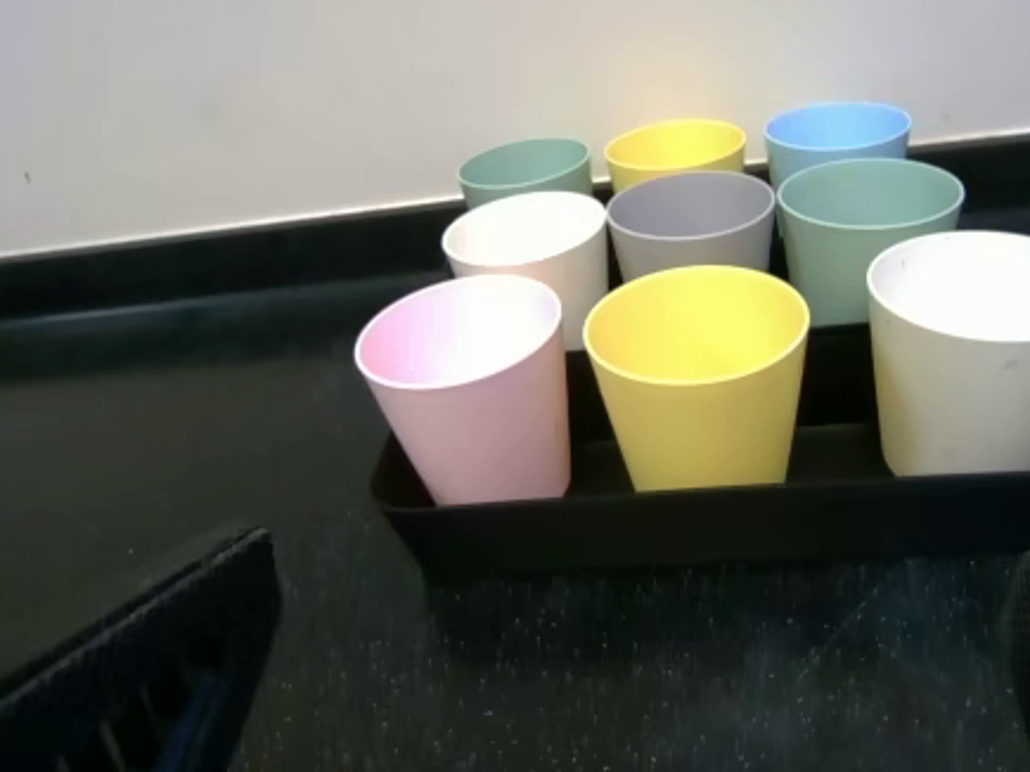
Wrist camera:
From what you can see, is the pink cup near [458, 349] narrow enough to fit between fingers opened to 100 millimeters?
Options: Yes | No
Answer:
Yes
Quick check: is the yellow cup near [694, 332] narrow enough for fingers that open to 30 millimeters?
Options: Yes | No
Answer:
No
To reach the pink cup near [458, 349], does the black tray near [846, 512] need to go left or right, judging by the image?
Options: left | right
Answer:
left
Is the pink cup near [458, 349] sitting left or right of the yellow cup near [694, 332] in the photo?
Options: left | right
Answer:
left
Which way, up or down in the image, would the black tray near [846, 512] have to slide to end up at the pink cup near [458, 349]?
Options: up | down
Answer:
up
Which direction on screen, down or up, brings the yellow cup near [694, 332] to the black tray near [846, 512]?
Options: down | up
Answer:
down
